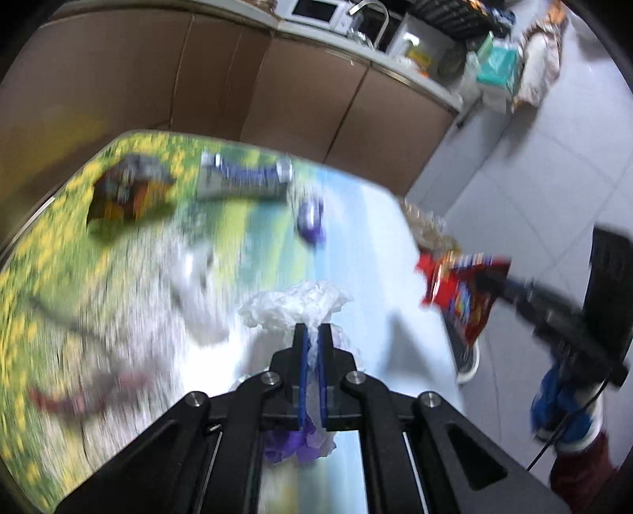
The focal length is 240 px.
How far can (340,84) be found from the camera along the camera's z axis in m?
0.826

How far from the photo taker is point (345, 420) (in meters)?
0.065

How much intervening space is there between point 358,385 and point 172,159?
1.300 ft

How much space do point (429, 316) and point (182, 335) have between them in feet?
0.948

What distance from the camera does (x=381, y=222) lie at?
390 mm

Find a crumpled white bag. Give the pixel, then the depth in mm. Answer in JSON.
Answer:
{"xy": [295, 305], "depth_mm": 134}

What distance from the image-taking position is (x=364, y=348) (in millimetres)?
230

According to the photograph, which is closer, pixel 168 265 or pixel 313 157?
pixel 168 265

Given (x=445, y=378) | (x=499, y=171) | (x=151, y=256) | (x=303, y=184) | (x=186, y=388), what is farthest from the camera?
(x=499, y=171)

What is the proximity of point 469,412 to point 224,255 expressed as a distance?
0.738 metres

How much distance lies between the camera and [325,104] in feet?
2.971

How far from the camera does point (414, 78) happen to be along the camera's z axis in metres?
0.729

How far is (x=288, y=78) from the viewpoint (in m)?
0.834

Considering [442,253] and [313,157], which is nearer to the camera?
[442,253]

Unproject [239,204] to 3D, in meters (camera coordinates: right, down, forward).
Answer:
(-0.095, -0.081, 0.298)

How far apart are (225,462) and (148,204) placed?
0.845 ft

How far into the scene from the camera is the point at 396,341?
0.248m

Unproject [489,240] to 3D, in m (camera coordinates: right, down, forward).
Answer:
(0.609, -0.091, 0.677)
